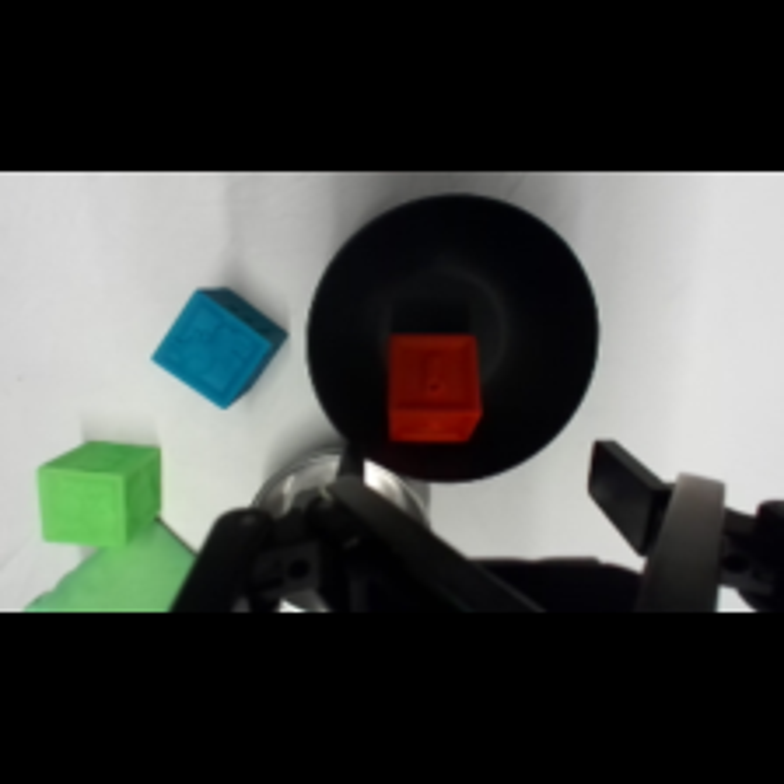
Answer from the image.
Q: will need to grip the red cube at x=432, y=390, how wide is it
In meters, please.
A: Maybe 0.05 m.
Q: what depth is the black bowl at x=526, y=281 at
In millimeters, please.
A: Roughly 282 mm.
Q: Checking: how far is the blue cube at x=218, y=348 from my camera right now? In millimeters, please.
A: 264 mm from the camera.
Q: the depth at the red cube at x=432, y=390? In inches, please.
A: It's roughly 10 in from the lens.
